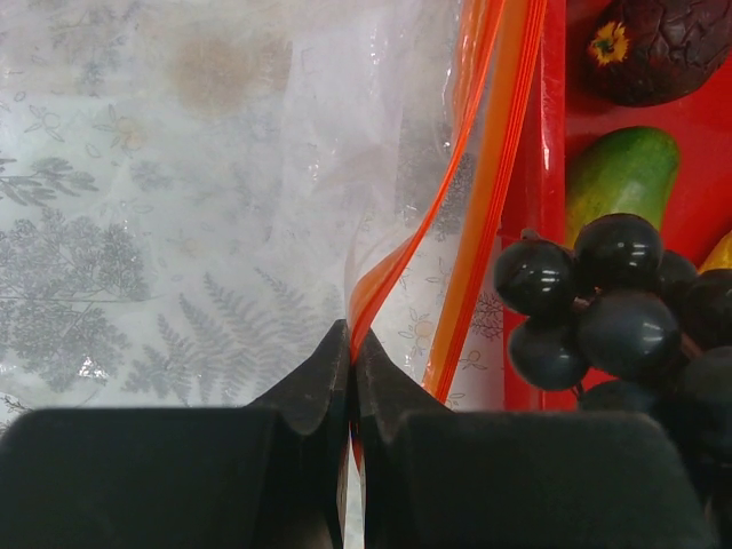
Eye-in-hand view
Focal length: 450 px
Tell me the distance from the camera to the point at column 172, row 295. Measure in cm. Roughly is fine. It's about 27 centimeters away.
what depth is the point at column 562, row 77 at
Measure in cm. Roughly is fine. About 20 centimeters.
From where the camera stands, is the point at column 607, row 285 or the point at column 78, row 341 closer? Going with the point at column 607, row 285.
Please tell me the depth of the point at column 145, row 217 as seen from the camera. Measure in cm. Roughly is fine. That's 25 centimeters.
Estimate the camera's range to the point at column 135, row 119. Measure in cm. Roughly is fine. About 24 centimeters from the camera.
Camera distance of the point at column 368, row 207, in cm? Roughly is fine. It's about 27 centimeters away.
